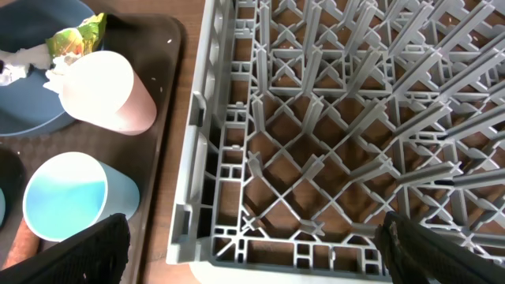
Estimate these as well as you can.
Q: How much lateral travel brings the tool tip in line with the black tray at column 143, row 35?
A: 15.7 cm left
Q: Along the line the hand is pointing, how far ahead of the fingertips does the white-pink cup lie?
A: 19.2 cm
Q: Determine the vertical component, in the gripper camera image, of the black tray's offset from the gripper's pointing line.
A: 5.6 cm up
